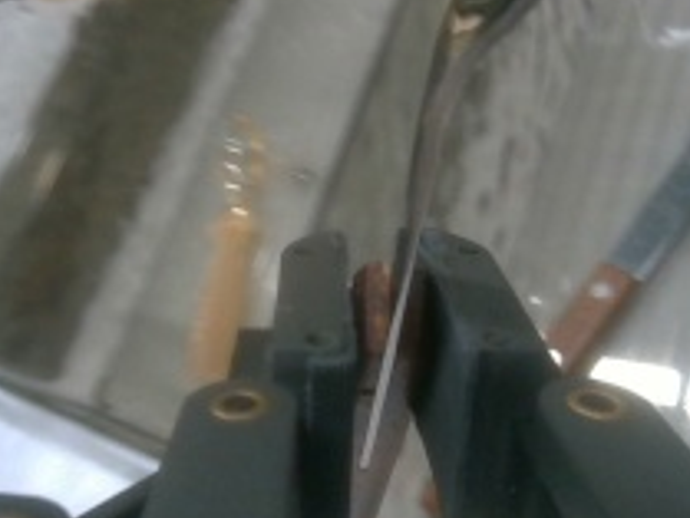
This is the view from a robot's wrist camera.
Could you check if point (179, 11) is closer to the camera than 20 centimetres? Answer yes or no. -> no
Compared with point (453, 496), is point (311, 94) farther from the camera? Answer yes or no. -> yes
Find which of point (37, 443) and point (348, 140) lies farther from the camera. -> point (37, 443)
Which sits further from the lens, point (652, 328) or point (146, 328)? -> point (146, 328)
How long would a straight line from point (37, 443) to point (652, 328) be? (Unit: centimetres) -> 28.4 centimetres
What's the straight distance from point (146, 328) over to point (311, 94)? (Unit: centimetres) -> 13.9 centimetres
